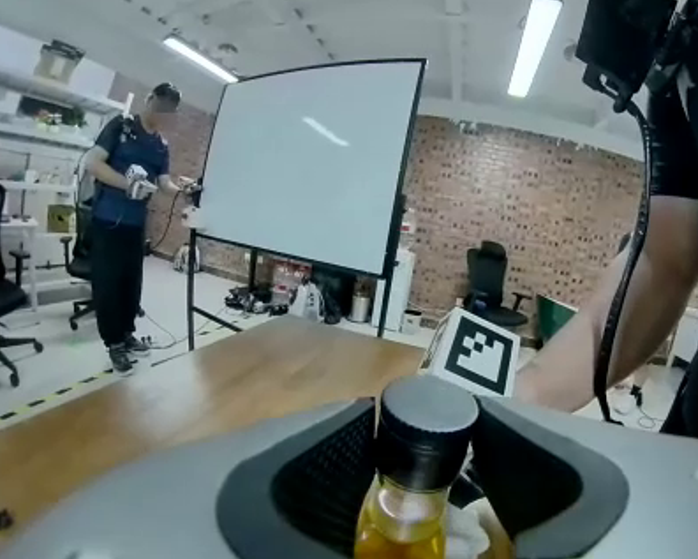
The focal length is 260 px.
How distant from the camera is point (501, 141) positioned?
100.12 inches

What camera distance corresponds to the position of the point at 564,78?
1.71 m

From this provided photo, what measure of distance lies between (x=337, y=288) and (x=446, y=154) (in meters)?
2.02

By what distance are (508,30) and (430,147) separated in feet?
5.08

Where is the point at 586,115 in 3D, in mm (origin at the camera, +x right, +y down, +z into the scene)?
(2691, -2030, 2028)

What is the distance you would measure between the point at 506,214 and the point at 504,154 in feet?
2.40

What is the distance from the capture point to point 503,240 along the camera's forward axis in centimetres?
265.7

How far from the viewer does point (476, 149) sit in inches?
105.27

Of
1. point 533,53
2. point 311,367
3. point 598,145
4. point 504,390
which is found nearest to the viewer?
point 504,390

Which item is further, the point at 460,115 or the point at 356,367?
the point at 460,115

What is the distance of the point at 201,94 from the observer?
3.69m

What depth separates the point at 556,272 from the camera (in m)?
2.44

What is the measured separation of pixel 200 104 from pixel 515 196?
4956mm

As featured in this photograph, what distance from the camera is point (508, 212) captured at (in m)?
2.60

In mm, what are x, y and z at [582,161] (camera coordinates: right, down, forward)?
(2631, -1425, 2153)

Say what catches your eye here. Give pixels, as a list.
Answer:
- black cap (427, 427)
- person standing (124, 223)
- whiteboard (312, 161)

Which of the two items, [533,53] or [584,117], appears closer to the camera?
[533,53]

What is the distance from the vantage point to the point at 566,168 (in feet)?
7.38
